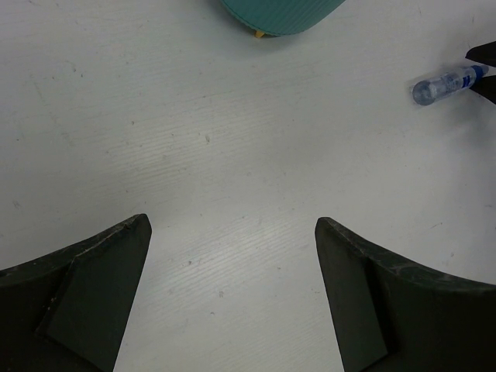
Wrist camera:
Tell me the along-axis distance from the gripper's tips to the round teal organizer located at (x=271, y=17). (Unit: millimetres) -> It's 206 mm.
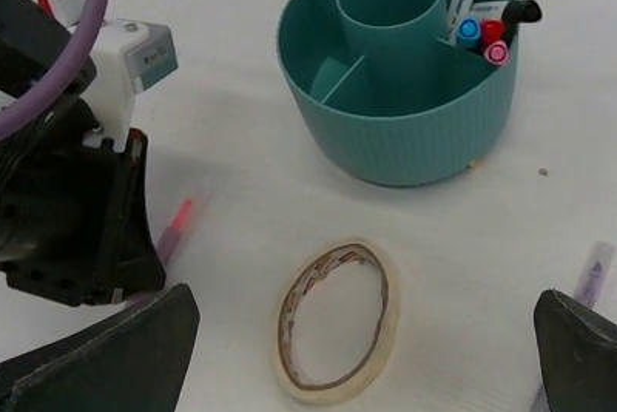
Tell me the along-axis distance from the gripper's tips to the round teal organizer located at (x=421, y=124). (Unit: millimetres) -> It's 180 mm.
